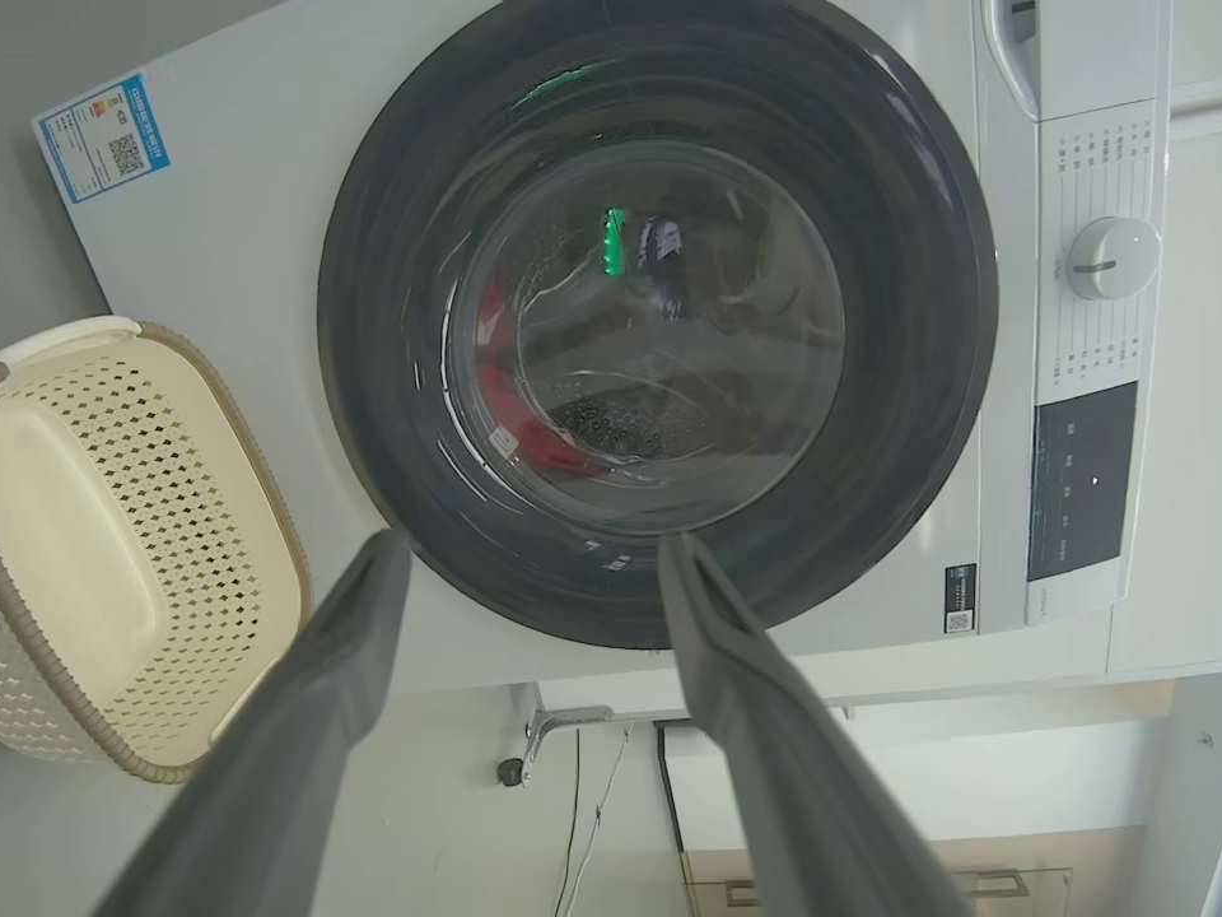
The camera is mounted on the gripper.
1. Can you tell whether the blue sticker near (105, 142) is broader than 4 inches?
no
